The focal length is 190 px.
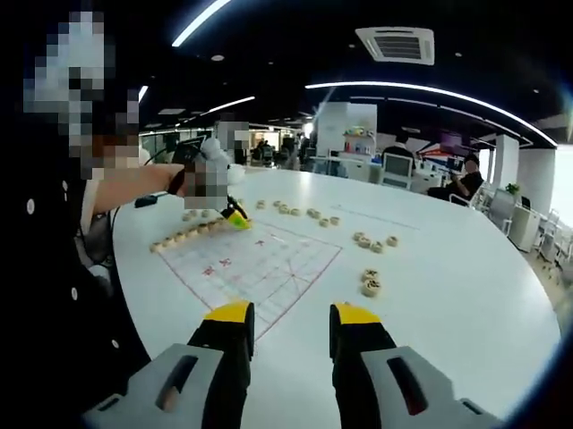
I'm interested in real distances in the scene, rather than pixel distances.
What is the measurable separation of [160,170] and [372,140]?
4.004m

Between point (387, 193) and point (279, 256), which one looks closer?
point (279, 256)

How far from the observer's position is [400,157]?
2.232m

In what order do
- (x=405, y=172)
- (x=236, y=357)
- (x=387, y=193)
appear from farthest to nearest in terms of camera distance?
1. (x=405, y=172)
2. (x=387, y=193)
3. (x=236, y=357)

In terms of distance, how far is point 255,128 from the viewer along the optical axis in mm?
5161

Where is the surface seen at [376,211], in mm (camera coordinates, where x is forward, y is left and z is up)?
(565, -269, 13)

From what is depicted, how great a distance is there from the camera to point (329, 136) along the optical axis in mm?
4652

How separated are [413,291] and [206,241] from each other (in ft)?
1.253

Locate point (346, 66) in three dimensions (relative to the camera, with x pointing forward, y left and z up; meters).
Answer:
(2.651, -1.035, 2.836)

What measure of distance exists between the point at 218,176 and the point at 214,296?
0.771 feet

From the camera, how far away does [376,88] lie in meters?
3.559

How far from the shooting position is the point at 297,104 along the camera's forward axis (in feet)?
15.488

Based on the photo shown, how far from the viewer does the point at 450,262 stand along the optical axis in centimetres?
28.2

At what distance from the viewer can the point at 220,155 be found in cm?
34.6

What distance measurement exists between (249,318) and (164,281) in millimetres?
224

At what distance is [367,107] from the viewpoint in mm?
3488

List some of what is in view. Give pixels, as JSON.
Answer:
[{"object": "table", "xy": [448, 296]}]

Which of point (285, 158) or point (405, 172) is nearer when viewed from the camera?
point (405, 172)
